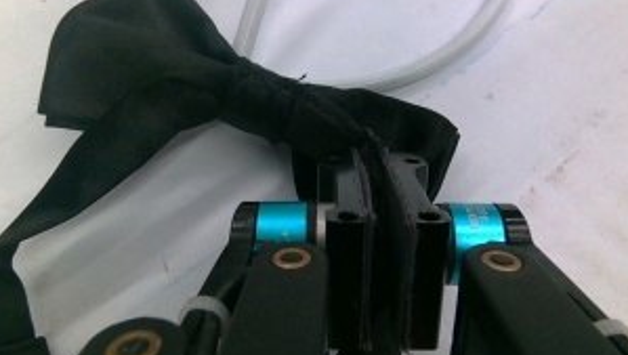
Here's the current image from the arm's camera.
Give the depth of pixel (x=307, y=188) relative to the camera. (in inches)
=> ~4.1 in
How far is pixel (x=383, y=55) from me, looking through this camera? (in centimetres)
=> ~13.5 cm
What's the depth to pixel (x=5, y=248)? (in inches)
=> ~4.5 in
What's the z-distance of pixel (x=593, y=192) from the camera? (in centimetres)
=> ~12.0 cm
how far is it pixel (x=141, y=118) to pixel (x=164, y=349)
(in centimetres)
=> ~6.0 cm
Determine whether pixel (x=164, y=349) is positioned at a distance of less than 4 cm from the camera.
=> No
